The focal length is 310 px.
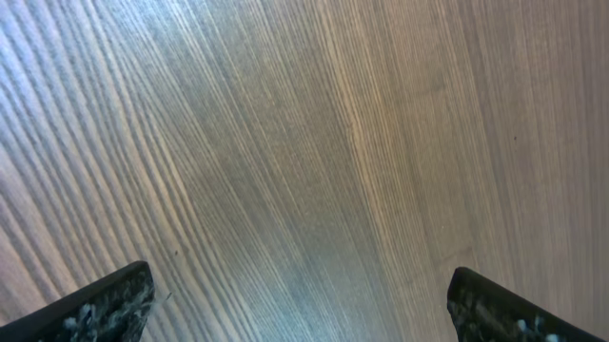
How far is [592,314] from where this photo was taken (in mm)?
425

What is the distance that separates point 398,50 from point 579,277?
398 mm

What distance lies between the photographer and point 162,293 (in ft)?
0.695

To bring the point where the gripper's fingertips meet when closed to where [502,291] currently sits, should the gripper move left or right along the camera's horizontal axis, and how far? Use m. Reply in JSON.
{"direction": "right", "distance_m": 0.050}

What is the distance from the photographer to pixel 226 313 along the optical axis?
0.760 ft

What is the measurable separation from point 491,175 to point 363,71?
175mm

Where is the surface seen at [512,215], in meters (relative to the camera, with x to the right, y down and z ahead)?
(0.220, 0.046, 0.325)

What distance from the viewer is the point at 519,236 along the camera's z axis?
33.6 cm

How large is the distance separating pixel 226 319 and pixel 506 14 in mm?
348

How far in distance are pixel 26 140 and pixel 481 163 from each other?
34.6 cm

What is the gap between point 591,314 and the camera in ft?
1.391

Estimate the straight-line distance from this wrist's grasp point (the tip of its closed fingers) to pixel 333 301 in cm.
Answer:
18.8

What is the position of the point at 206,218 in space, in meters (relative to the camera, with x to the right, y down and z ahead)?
(-0.068, 0.032, 0.212)

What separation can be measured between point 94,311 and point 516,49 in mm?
352

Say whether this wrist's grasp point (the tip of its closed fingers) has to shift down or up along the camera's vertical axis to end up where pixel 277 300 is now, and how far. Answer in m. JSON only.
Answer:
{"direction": "down", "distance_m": 0.069}

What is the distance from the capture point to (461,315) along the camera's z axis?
0.290 ft

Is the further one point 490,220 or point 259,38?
point 490,220

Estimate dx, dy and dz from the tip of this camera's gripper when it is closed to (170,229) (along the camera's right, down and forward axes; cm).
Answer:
(-8.9, 0.5, 11.0)

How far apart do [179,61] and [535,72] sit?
320 mm

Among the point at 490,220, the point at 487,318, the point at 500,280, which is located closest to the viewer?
the point at 487,318

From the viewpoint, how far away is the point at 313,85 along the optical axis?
0.220 metres

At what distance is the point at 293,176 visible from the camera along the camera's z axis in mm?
229

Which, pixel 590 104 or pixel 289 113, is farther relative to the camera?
pixel 590 104

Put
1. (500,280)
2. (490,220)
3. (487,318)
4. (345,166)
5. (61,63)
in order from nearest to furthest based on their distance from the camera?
(487,318) → (61,63) → (345,166) → (490,220) → (500,280)

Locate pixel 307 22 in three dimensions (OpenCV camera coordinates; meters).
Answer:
(0.002, -0.102, 0.210)

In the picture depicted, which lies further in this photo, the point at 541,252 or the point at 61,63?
the point at 541,252

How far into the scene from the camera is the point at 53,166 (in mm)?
176
